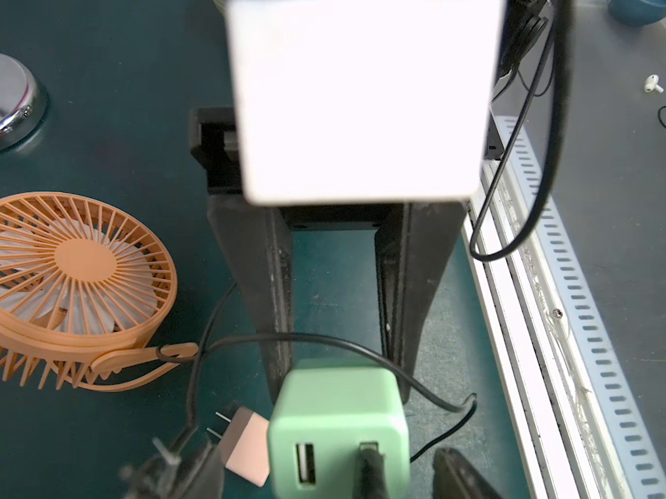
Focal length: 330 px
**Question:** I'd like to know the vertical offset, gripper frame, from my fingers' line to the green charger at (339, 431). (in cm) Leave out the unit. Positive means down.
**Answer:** -1.0

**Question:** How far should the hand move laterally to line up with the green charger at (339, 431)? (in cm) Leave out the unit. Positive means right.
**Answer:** +0.3

